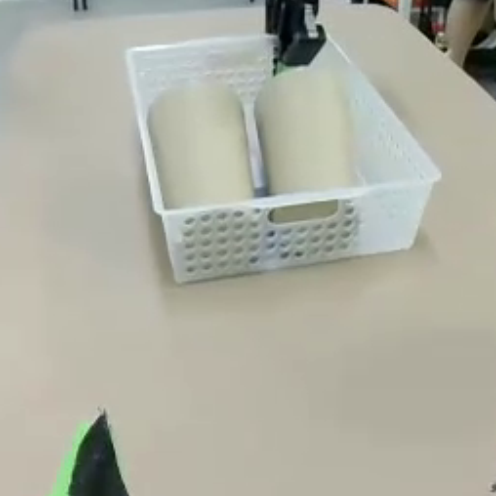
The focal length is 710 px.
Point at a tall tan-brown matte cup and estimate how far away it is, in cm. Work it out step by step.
Position in the image: (196, 122)
Edges: (153, 151), (246, 138)
Size in the image = √((246 - 153)² + (151 - 138)²) = 94 px
Real size ≈ 7.4 cm
Depth = focal length · real size / size in the image = 710 · 7.4 / 94 = 55.9 cm
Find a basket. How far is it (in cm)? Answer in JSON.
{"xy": [373, 215], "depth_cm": 52.1}
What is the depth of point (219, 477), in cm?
37.9
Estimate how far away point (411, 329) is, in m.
0.486
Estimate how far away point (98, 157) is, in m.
0.668
